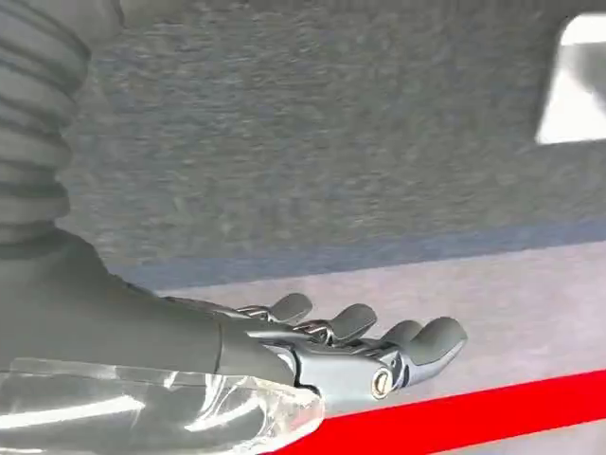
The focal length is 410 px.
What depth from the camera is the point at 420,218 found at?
1183 mm

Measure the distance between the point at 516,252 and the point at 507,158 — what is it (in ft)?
1.116

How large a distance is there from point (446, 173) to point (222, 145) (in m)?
0.613

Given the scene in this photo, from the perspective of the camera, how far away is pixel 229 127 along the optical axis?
3.311 ft

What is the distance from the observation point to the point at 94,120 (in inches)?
38.21

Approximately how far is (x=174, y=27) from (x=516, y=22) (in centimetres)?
80.4

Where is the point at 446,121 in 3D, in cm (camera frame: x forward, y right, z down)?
(105.8, 38.2, -28.1)

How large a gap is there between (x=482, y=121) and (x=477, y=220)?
1.000ft

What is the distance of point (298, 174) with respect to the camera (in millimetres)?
1082

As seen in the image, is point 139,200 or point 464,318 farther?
point 464,318

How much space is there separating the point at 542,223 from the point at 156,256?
3.829ft

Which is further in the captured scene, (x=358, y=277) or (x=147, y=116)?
(x=358, y=277)

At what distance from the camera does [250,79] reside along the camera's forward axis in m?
0.963

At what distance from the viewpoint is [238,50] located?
0.933m

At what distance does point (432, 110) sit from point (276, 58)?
416mm

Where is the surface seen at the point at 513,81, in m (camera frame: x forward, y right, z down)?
(1.027, 0.555, -0.384)

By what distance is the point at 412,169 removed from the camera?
3.638 ft

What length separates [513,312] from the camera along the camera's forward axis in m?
1.400

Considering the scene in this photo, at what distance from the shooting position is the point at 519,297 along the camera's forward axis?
137.2 cm

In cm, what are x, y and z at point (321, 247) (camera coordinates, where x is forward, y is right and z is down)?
(119.5, 5.6, 5.9)
